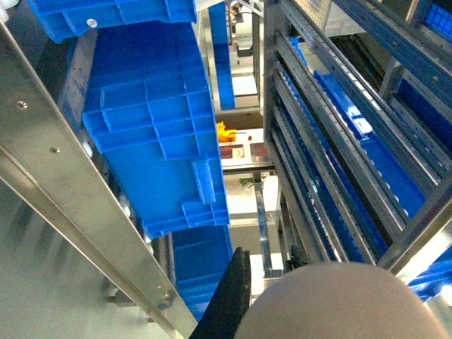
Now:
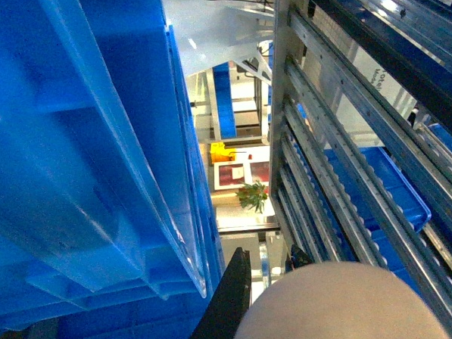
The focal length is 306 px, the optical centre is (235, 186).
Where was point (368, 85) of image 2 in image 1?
out of view
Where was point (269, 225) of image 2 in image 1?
[264, 163]
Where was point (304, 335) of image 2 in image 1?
on the gripper
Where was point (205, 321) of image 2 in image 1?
on the gripper
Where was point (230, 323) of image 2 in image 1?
on the gripper
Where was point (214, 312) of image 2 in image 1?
on the gripper
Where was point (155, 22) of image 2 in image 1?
out of view
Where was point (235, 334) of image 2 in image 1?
on the gripper
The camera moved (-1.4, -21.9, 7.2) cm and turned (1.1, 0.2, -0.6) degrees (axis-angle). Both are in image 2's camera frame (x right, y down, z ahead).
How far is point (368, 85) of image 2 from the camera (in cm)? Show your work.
Same point in image 1: out of view, so can't triangulate
Estimated depth ≈ 52.6 cm
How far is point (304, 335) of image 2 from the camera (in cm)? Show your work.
Same point in image 1: it moves with the camera, so can't triangulate
Estimated depth ≈ 6.4 cm
